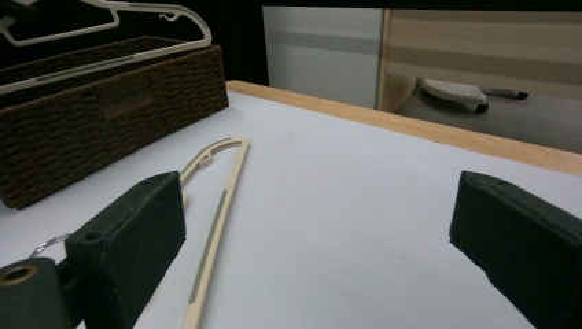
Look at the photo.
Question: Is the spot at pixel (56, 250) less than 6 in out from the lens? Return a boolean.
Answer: False

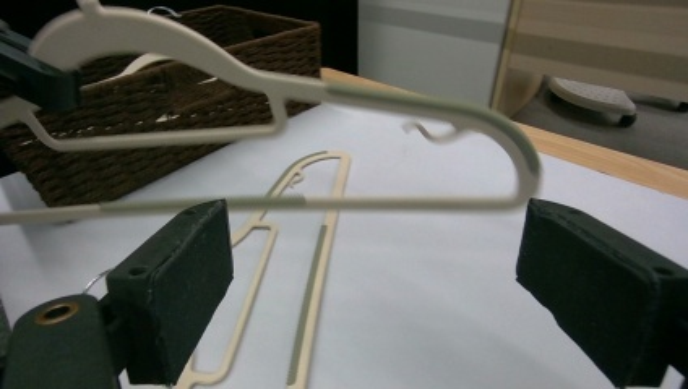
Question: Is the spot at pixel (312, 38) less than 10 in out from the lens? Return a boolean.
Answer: False

